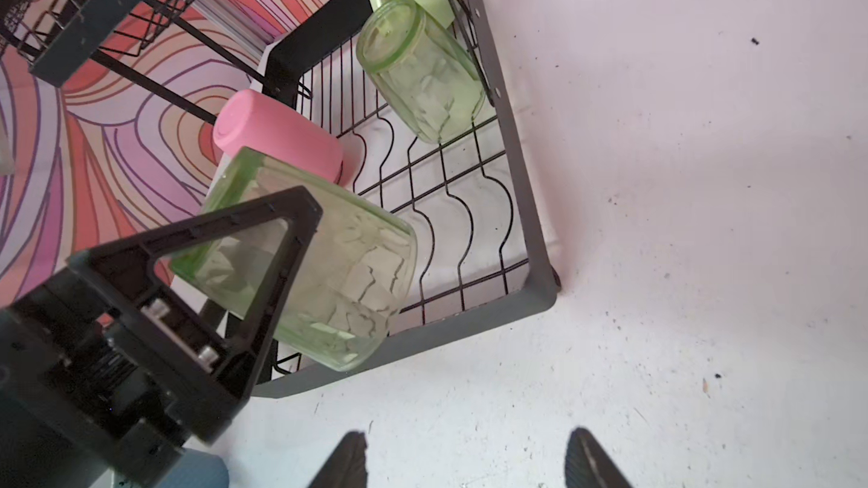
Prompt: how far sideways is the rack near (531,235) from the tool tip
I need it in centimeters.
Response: 4.8 centimeters right

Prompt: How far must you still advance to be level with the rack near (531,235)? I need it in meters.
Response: Roughly 0.158 meters

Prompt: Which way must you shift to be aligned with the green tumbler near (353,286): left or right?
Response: Left

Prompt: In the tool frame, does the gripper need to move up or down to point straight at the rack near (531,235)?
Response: Down

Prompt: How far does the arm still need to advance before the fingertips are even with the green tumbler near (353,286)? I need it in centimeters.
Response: Roughly 9.2 centimeters

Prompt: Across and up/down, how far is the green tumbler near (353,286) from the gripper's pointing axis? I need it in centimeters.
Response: 4.6 centimeters left; 2.1 centimeters down

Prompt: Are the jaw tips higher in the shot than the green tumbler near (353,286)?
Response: No

